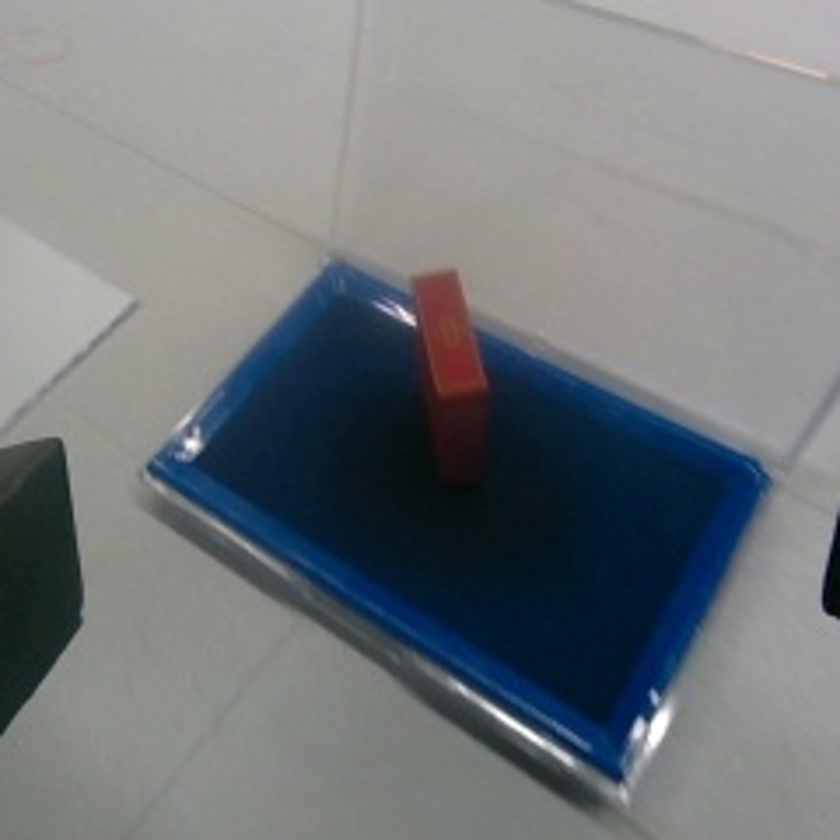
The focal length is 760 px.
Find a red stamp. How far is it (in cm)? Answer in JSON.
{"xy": [449, 372], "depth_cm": 15.4}
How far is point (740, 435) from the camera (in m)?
0.205
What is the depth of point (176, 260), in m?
0.255
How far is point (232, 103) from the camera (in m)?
0.296
